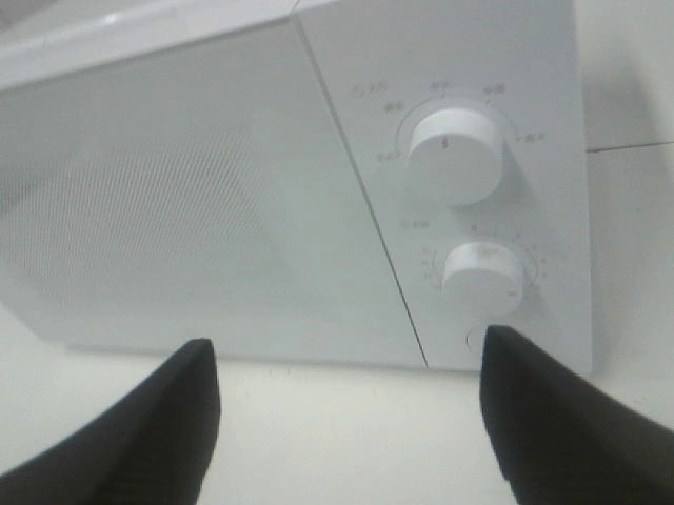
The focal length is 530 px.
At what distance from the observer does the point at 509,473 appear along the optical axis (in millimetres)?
86

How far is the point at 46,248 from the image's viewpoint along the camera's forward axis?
0.33 m

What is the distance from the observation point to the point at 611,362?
1.021 feet

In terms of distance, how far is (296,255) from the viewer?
0.882 ft

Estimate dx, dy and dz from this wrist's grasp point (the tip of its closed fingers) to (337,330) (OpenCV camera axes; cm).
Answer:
(0.0, 2.5, 18.3)

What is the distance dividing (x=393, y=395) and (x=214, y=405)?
0.24 m

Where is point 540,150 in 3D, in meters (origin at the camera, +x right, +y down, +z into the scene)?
(0.075, -0.031, 0.197)

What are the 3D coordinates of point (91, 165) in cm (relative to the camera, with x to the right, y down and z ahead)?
(-12.4, -3.4, 26.6)

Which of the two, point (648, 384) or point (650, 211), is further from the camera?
point (650, 211)

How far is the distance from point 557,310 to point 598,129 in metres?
0.29

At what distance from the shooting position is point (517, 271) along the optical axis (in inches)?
9.31

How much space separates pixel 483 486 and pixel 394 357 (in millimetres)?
212

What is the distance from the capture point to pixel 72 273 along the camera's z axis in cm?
34.4

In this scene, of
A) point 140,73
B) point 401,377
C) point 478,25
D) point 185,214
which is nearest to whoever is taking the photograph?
point 478,25

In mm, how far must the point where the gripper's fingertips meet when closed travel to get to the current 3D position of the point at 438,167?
102

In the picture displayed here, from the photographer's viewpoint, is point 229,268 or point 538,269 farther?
point 229,268

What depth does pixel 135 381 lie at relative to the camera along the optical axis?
41.0cm

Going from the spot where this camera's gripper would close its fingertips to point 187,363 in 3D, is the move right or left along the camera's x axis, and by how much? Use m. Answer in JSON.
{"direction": "left", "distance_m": 0.028}

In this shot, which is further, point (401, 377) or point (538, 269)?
point (401, 377)

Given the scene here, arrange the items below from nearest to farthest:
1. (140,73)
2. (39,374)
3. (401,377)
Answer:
(140,73) < (401,377) < (39,374)

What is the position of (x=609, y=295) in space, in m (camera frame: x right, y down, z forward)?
(0.177, 0.041, 0.346)

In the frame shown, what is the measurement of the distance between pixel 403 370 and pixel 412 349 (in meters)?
0.05

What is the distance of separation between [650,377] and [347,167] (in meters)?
0.22

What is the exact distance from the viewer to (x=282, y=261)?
27.6cm

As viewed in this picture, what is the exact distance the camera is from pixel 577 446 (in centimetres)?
7.9

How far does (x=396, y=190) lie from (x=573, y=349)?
0.420 ft

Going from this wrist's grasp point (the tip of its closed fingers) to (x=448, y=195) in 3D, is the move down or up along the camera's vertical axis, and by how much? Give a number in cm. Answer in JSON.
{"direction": "up", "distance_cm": 4.6}
